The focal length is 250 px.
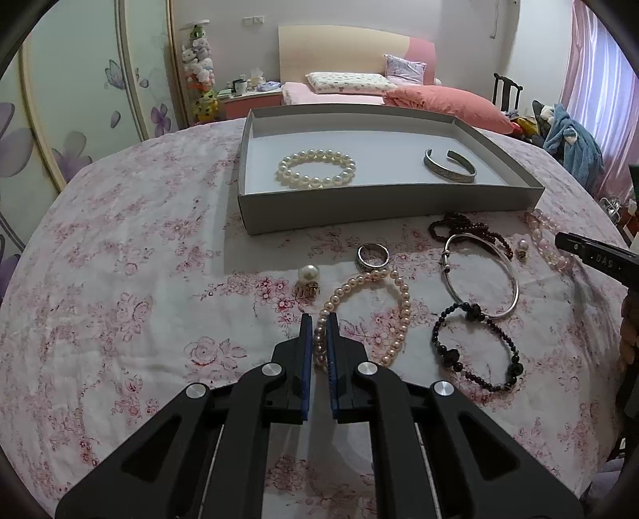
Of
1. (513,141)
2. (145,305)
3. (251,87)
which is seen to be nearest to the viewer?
(145,305)

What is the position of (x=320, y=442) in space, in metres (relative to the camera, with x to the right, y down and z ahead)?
(0.001, 0.084, 0.091)

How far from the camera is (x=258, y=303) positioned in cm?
13.7

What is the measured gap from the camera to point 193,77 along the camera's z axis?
134.7 cm

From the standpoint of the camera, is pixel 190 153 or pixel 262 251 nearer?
pixel 262 251

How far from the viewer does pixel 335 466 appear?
0.271 ft

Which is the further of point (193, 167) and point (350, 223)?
point (193, 167)

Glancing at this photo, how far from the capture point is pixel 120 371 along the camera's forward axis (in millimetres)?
101

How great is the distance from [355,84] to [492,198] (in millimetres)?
1774

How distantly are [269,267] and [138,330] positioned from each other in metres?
0.097

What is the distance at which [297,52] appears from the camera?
4.884 ft

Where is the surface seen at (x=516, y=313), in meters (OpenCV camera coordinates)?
(0.141, 0.039, 0.131)

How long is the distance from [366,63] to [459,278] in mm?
2309

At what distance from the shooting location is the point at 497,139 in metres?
0.379

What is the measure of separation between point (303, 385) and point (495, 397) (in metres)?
0.117

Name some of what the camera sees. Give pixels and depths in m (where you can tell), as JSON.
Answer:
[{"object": "pearl earring", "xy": [308, 276], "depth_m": 0.144}, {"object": "silver cuff", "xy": [449, 166]}, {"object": "grey tray", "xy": [380, 208], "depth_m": 0.173}, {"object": "silver ring", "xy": [372, 256]}, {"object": "small-pearl bracelet", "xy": [393, 292]}, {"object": "dark red bead string", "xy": [463, 230]}]

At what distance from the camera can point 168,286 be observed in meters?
0.141

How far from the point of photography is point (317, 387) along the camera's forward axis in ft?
0.357
